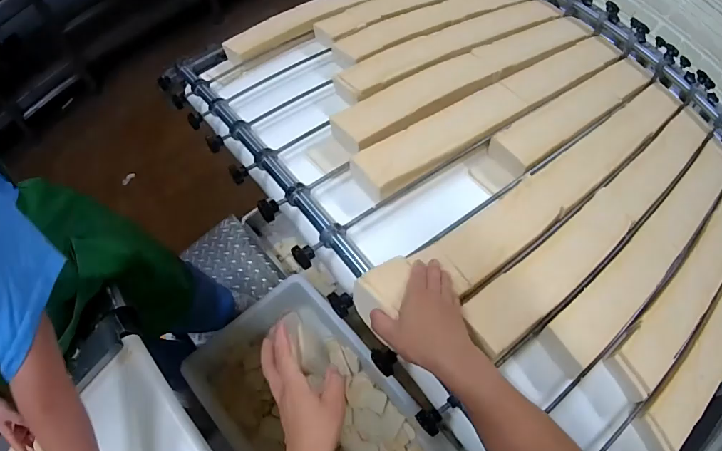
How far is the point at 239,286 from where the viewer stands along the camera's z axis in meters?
1.646

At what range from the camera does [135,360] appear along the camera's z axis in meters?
0.605

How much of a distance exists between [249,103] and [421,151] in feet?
1.265

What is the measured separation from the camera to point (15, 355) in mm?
326

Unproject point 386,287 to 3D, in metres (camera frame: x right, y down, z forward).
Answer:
(0.029, 0.070, 0.494)

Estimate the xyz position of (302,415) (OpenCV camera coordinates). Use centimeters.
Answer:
(-5.5, 18.2, 39.0)

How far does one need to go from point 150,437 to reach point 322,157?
0.529 meters

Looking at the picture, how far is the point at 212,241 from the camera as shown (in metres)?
1.713

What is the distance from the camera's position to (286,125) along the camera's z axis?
30.79 inches

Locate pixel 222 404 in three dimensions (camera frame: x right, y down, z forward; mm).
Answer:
(-374, 476, 1070)

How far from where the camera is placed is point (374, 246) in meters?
0.628

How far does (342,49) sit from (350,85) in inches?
5.11

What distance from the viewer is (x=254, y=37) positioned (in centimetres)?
88.0

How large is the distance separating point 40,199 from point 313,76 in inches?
22.60

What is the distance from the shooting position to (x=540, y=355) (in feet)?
1.794

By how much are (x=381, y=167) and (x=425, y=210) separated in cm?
9.2

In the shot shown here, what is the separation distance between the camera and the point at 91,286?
0.595 meters
